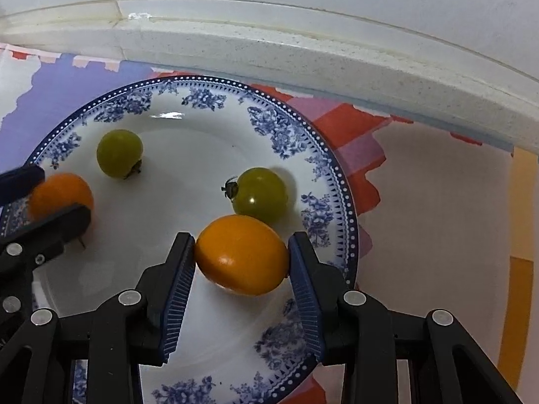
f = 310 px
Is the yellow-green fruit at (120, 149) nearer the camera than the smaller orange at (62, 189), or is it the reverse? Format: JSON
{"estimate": "smaller orange"}

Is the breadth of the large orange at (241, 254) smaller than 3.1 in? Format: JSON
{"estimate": true}

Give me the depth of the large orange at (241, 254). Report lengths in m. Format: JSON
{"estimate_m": 0.105}

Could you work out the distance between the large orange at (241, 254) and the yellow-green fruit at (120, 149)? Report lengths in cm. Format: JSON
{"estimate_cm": 9.8}

